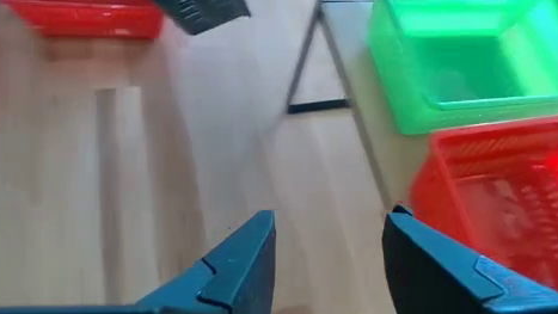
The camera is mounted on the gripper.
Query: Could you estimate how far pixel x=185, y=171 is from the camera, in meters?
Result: 0.387
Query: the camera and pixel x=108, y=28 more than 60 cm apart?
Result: No.
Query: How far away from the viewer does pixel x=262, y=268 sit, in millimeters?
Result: 78
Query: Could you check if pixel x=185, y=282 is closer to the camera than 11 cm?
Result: Yes.
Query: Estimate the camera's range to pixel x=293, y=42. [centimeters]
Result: 49.1
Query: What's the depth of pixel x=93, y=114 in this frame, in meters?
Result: 0.395
